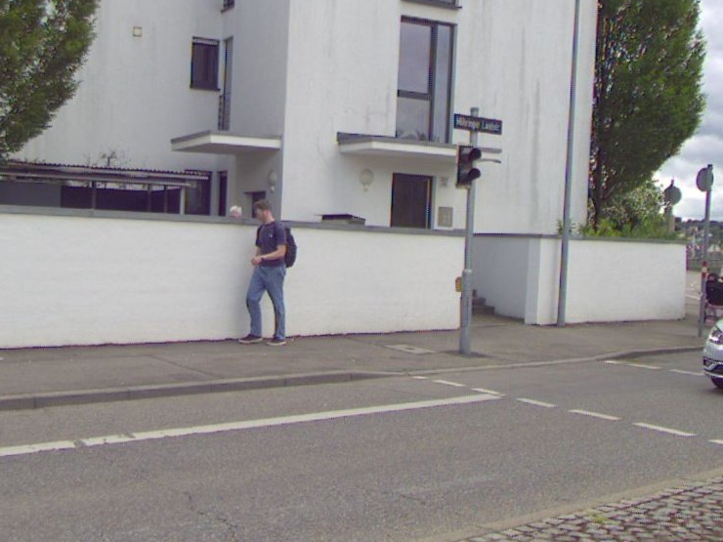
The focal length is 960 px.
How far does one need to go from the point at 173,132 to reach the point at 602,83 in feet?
33.1

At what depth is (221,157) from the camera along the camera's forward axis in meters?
20.9

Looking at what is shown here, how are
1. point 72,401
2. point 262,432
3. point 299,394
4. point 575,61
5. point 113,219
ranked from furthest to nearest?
point 575,61 → point 113,219 → point 299,394 → point 72,401 → point 262,432

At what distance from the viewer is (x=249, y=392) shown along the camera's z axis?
30.8 ft

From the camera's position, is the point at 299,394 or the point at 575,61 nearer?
the point at 299,394

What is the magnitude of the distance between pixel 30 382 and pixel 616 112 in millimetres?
17203

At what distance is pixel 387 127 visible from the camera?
19814 mm

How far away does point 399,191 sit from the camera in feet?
76.9

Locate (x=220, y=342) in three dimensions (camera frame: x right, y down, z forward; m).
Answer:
(-1.81, 0.88, 12.17)

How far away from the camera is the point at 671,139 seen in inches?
962

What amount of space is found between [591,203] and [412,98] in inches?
204

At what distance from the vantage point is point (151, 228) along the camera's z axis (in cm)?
1255

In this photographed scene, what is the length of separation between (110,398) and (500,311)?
10862mm

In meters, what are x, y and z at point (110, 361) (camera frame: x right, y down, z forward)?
(-2.70, 0.94, 10.14)

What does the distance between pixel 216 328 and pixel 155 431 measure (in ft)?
19.7

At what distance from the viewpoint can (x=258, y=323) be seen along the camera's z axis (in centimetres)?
1361

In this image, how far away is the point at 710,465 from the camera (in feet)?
21.6

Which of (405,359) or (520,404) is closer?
(520,404)

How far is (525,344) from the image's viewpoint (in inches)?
575

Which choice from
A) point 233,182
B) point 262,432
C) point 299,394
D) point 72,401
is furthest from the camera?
point 233,182

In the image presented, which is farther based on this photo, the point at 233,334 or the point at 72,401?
the point at 233,334

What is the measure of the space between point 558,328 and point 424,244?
2643mm

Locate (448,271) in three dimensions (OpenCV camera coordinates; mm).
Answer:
(1434, 12, 16597)
